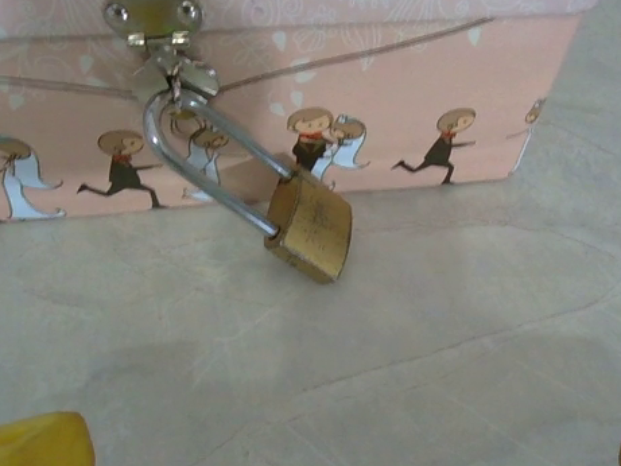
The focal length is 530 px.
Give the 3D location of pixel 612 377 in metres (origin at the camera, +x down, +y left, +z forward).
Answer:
(0.043, -0.091, 0.150)

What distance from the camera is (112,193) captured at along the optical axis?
0.586 feet

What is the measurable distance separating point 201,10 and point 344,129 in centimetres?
5.7

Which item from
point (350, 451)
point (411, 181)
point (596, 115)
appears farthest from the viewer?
point (596, 115)

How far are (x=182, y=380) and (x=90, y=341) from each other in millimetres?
31

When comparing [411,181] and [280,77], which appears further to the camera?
[411,181]

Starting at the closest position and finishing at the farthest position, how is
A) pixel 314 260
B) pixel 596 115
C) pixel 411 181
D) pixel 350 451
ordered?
pixel 350 451
pixel 314 260
pixel 411 181
pixel 596 115

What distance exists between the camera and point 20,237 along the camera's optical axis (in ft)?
0.606

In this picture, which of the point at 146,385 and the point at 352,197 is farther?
the point at 352,197

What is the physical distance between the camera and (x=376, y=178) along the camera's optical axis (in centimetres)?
18.8

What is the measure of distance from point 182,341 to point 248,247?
0.039 meters

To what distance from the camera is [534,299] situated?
6.57 inches

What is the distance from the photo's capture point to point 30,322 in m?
0.165

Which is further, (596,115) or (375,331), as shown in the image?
(596,115)

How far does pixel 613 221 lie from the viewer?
186 mm

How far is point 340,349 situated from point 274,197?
0.167ft

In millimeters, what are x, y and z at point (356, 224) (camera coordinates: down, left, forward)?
(-3, -16, 186)

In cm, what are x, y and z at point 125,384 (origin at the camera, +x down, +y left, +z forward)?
(4.3, 5.2, 15.3)

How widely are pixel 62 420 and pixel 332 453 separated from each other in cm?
7.4

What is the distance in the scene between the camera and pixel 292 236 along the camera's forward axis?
15.6 centimetres

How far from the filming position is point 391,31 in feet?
0.463

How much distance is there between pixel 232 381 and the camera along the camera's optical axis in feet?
0.501

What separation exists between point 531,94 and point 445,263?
2.42 inches
